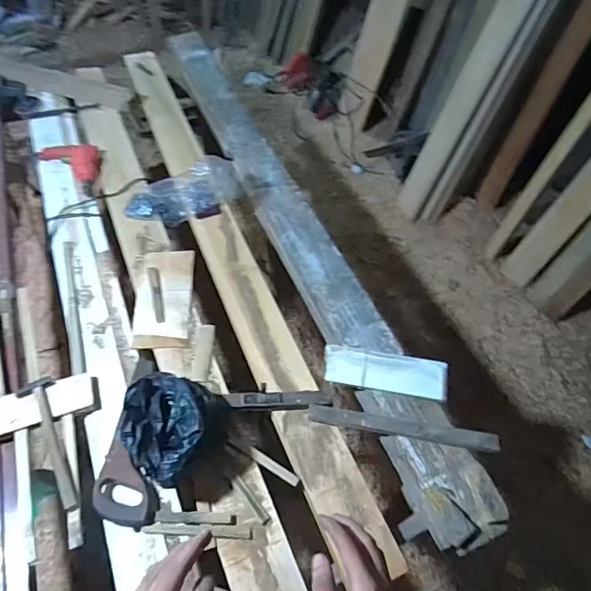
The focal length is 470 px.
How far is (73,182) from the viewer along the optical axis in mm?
1424

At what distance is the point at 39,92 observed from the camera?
1.647 meters

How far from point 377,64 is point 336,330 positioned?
5.229 feet

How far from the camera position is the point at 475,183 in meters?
2.037

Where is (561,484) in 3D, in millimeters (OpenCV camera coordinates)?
(833, 593, 1481)

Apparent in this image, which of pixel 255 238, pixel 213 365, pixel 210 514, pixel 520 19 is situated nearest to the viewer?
pixel 210 514

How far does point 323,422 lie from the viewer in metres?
0.986

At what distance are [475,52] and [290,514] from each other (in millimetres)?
1686

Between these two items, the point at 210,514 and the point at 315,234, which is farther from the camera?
the point at 315,234

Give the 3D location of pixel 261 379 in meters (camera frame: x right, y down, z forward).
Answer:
(-0.076, 0.188, 1.060)

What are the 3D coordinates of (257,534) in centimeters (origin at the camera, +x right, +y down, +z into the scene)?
(-7.0, 44.2, 87.3)

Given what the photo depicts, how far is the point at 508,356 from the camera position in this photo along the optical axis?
1.715 m

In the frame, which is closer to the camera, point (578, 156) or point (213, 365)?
point (213, 365)

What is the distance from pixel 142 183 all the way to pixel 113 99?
1.587 feet

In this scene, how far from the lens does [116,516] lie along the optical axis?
862mm

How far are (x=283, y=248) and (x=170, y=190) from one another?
396 mm

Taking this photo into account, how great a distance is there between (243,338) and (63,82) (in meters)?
1.233

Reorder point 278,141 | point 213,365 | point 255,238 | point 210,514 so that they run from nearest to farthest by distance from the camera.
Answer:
point 210,514
point 213,365
point 255,238
point 278,141

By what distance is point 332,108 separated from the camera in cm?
239.6

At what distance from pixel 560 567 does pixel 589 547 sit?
0.118 metres

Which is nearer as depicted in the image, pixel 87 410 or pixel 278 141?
pixel 87 410

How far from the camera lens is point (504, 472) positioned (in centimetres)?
148.2

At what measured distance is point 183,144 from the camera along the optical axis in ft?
5.187
